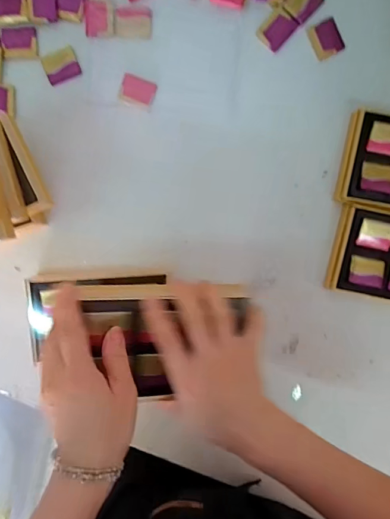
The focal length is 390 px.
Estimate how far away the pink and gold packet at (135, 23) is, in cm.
45.2
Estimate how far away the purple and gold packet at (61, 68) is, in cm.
45.4
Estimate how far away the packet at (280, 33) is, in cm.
45.1
